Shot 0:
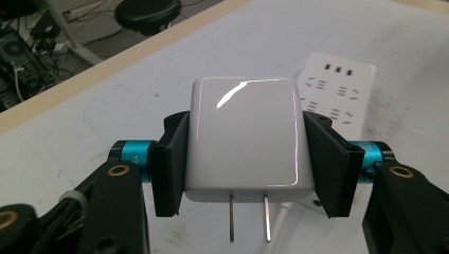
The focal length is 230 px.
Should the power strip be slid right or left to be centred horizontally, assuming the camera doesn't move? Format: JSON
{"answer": "left"}

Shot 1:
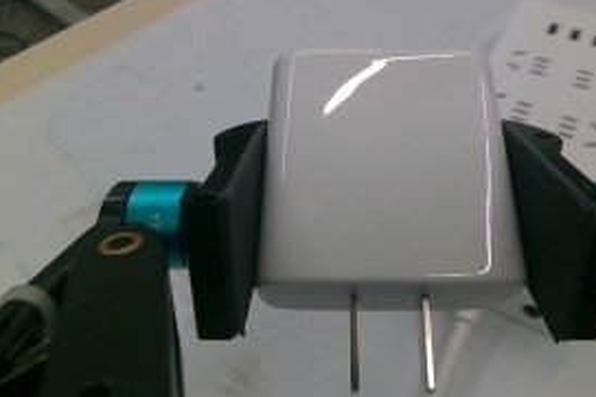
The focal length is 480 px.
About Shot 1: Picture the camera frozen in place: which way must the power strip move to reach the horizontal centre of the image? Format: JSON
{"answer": "left"}

